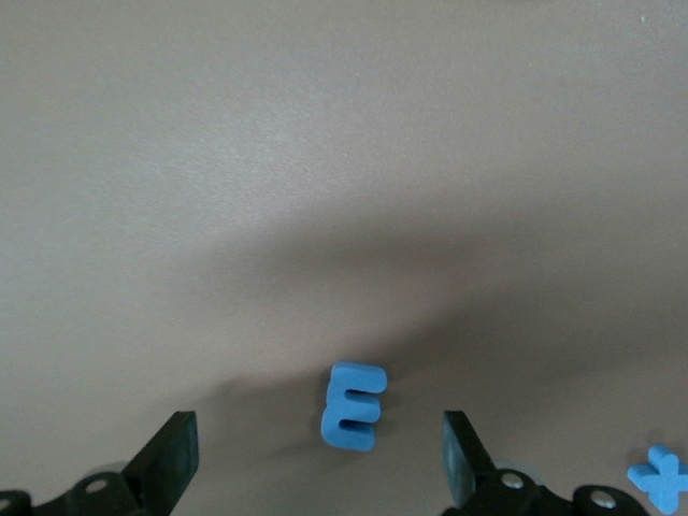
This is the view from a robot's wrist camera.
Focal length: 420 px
camera depth of the surface at (202, 40) - 16.1 centimetres
estimated depth of the surface at (94, 436) - 18.2 centimetres
lens-to-surface at (361, 213) distance - 17.3 centimetres
est. distance the surface at (202, 40) to the surface at (361, 213) - 9.2 centimetres
